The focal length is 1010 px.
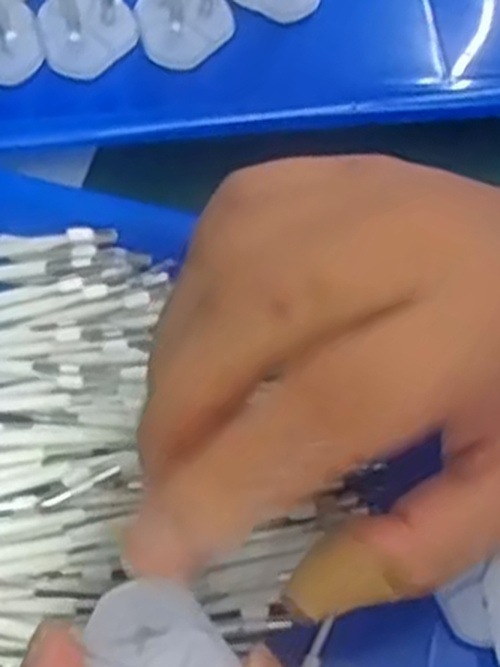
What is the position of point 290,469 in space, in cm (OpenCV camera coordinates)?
(0.8, 2.6, 19.6)

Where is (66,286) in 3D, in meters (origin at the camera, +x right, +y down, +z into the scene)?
(-0.059, -0.016, 0.325)

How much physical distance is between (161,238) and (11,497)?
0.094 m

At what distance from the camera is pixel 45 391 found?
1.053ft

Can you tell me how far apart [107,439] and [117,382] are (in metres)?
0.018

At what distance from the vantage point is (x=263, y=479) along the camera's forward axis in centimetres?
19.6

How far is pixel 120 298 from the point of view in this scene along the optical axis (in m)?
0.324

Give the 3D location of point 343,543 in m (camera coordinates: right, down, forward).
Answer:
(0.021, 0.046, 0.227)

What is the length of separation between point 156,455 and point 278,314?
41mm

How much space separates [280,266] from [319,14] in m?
0.215

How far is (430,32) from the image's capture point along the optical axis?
1.307ft

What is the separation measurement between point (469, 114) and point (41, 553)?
206 mm

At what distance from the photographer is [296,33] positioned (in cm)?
39.3

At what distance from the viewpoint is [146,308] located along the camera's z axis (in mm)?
322

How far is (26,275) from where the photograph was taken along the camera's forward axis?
334 millimetres

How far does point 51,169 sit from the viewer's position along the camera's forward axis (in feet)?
1.209

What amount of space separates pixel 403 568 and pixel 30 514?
128 millimetres

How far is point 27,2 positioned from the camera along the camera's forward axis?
1.245ft
